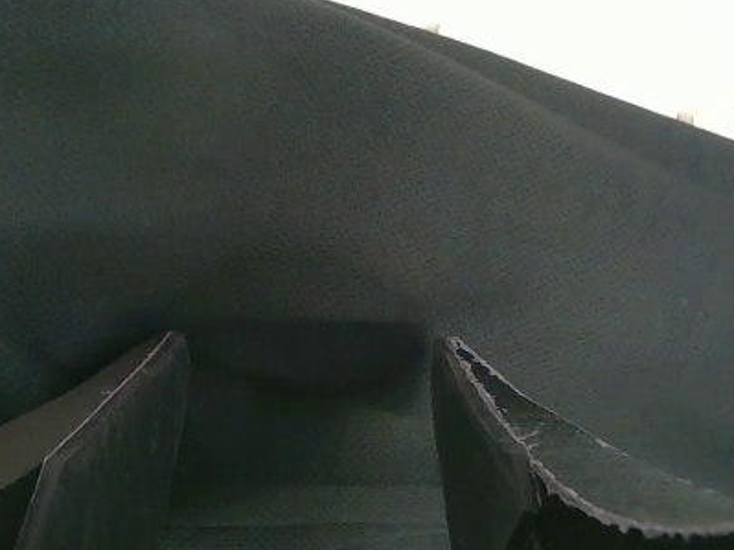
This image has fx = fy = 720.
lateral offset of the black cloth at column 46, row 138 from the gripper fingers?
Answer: Left 4.5 cm.
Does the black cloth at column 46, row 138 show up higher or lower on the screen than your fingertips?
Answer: Higher.
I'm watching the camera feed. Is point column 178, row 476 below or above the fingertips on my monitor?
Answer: Below.
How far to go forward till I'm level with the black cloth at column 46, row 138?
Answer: 1.7 cm.
